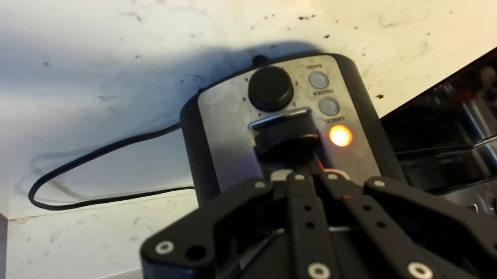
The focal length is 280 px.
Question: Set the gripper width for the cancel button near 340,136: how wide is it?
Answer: 0.013 m

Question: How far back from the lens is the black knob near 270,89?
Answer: 0.155 m

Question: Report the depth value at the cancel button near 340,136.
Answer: 0.157 m

